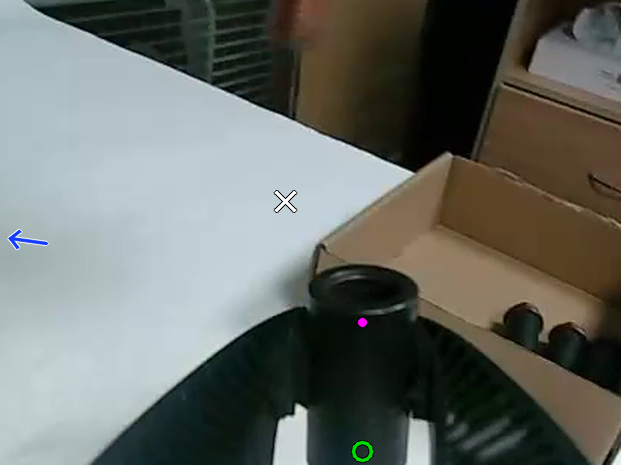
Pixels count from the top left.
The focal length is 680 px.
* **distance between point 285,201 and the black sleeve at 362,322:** 12.7 in
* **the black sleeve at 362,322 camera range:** 4.7 in
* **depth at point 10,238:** 14.2 in
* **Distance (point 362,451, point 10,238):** 11.1 in
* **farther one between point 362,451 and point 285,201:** Point 285,201
